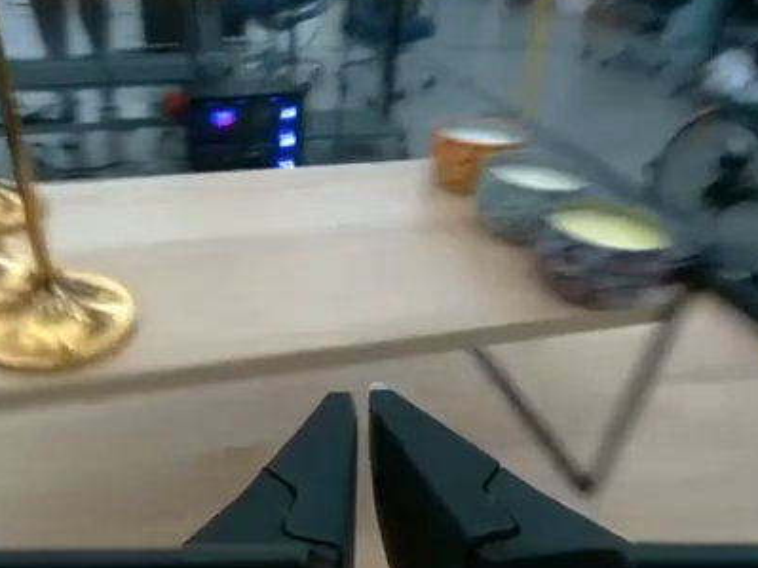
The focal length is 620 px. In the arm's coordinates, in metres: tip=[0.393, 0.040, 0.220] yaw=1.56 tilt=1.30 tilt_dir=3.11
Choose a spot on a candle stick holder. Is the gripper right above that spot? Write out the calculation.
Candle stick holder: at (56, 323)
Spot straight below the gripper: below the picture
Offset right in the picture ≈ -0.111 m
Offset up in the picture ≈ 0.135 m
Picture right, in the arm's axes = (cos(yaw), sin(yaw)) = (cos(1.56), sin(1.56)) = (0.011, 1.000)
Picture up, in the arm's axes = (-sin(yaw), cos(yaw)) = (-1.000, 0.011)
Move = offset right * picture right + offset up * picture up = -0.111 * (0.011, 1.000) + 0.135 * (-1.000, 0.011) = (-0.136, -0.110) m
New position = tip + move = (0.393, 0.040) + (-0.136, -0.110) = (0.257, -0.070) m
Distance to move = sqrt((-0.136)^2 + (-0.110)^2) = 0.175 m
Lined up (within 0.02 m)? 0.175 >= 0.02, so no
